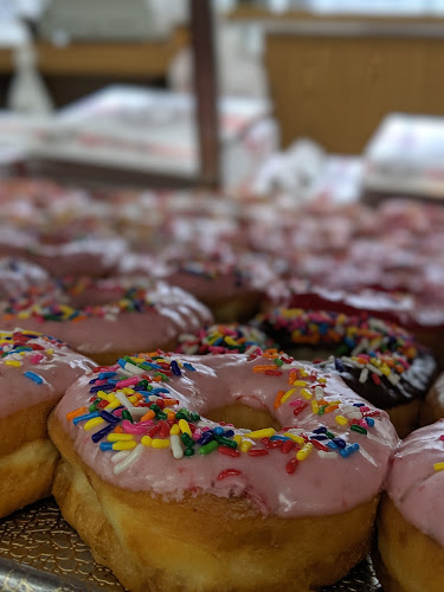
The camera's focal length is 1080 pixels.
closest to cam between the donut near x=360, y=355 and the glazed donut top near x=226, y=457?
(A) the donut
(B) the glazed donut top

(B) the glazed donut top

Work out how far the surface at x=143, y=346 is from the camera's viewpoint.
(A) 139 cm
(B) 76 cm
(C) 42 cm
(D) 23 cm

(C) 42 cm

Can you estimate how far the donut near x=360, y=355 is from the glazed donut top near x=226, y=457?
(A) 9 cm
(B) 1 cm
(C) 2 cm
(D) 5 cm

(A) 9 cm

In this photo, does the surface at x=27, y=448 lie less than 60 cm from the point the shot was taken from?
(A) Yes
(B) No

(A) Yes

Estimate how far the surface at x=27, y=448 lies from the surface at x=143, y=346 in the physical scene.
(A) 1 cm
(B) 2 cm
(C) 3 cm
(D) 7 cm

(D) 7 cm

